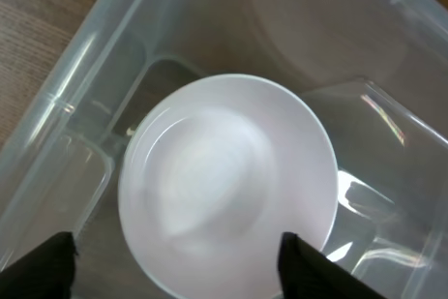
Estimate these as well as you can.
In this image, is the container @ [314, 24] less than 20 cm from the tips of the fingers?
A. Yes
B. No
A
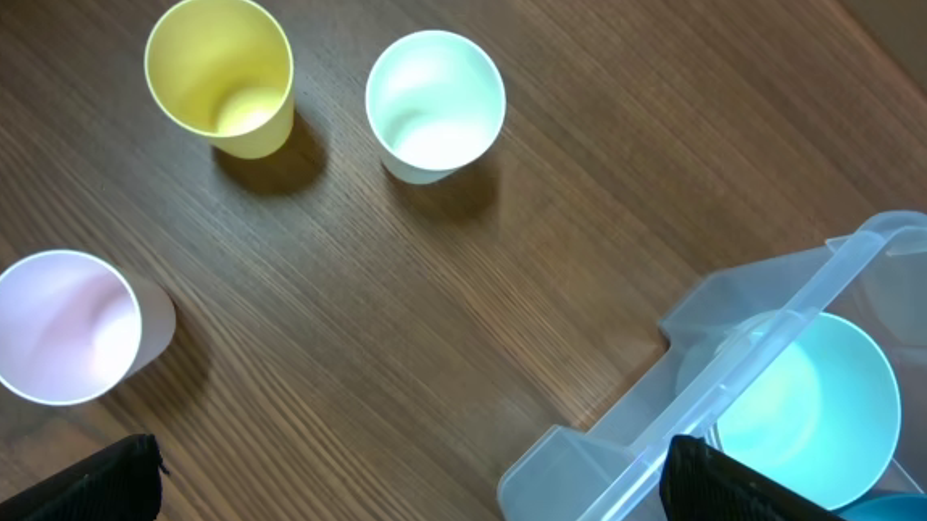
In this image, is the yellow cup @ [218, 54] less than 20 cm from the tips of the fingers?
A. No
B. Yes
A
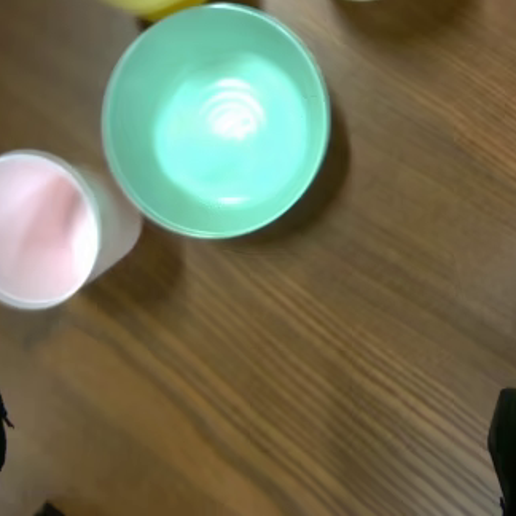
In this image, is the mint green bowl @ [215, 115] less than 50 cm from the tips of the fingers?
A. Yes
B. No
A
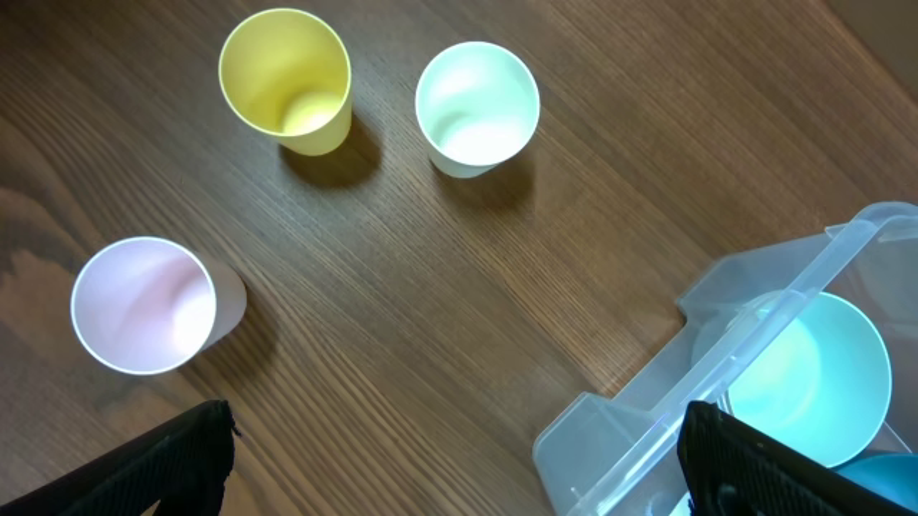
In this image, is the blue bowl @ [884, 473] less than 20 cm from the tips of the fingers?
A. No
B. Yes
A
